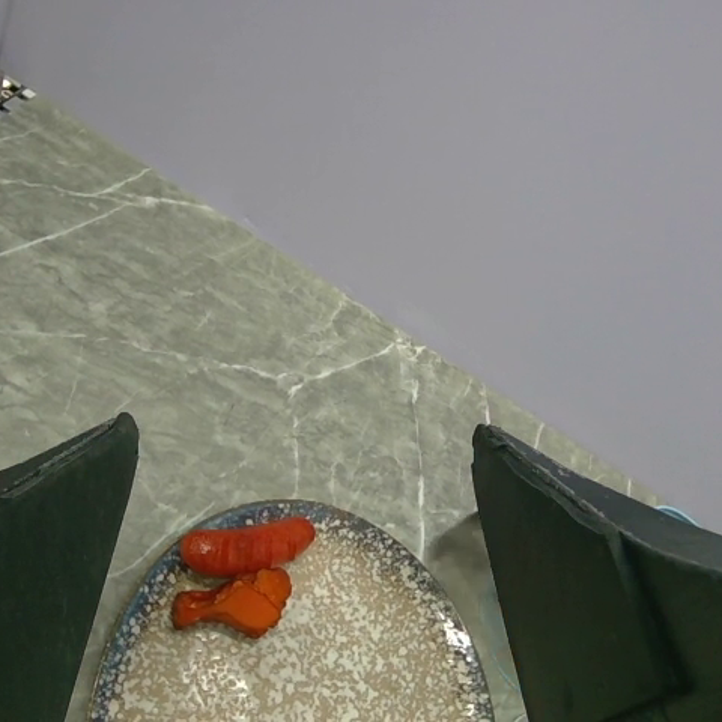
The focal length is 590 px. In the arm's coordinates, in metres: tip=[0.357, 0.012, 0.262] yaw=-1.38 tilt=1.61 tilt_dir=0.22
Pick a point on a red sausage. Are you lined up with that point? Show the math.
Red sausage: at (215, 552)
Going straight down, the gripper lands at: (62, 662)
Error right in the picture ~ 0.060 m
Error up in the picture ~ 0.063 m
Picture right, in the arm's axes = (cos(yaw), sin(yaw)) = (cos(-1.38), sin(-1.38)) = (0.190, -0.982)
Picture up, in the arm's axes = (-sin(yaw), cos(yaw)) = (0.982, 0.190)
Move = error right * picture right + error up * picture up = 0.060 * (0.190, -0.982) + 0.063 * (0.982, 0.190) = (0.073, -0.047) m
Goal = tip + move = (0.357, 0.012) + (0.073, -0.047) = (0.430, -0.035) m
Distance to move = sqrt(0.073**2 + (-0.047)**2) = 0.087 m
Lined up (within 0.02 m)? 0.087 >= 0.02, so no
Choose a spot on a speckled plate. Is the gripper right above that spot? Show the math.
Speckled plate: at (369, 643)
Going straight down, the gripper lands at: (62, 662)
Error right in the picture ~ 0.190 m
Error up in the picture ~ 0.042 m
Picture right, in the arm's axes = (cos(yaw), sin(yaw)) = (cos(-1.38), sin(-1.38)) = (0.190, -0.982)
Picture up, in the arm's axes = (-sin(yaw), cos(yaw)) = (0.982, 0.190)
Move = error right * picture right + error up * picture up = 0.190 * (0.190, -0.982) + 0.042 * (0.982, 0.190) = (0.077, -0.179) m
Goal = tip + move = (0.357, 0.012) + (0.077, -0.179) = (0.434, -0.167) m
Distance to move = sqrt(0.077**2 + (-0.179)**2) = 0.195 m
Lined up (within 0.02 m)? 0.195 >= 0.02, so no
